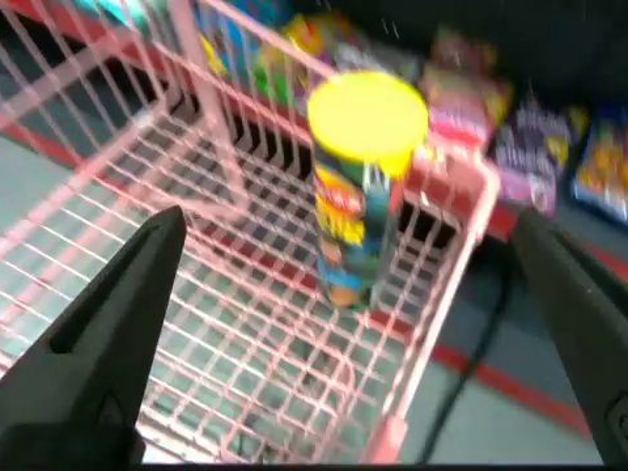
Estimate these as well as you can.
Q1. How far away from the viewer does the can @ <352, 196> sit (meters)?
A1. Estimated at 0.278 m.

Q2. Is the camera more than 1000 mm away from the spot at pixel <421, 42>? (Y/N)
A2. N

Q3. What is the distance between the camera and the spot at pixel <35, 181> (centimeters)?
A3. 109.4 cm or so.

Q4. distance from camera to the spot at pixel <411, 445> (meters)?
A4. Estimated at 0.908 m.

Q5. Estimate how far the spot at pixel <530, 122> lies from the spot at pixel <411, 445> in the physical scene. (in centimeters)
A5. I'd say 69.1 cm.

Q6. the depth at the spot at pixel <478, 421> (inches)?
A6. I'd say 36.7 in.

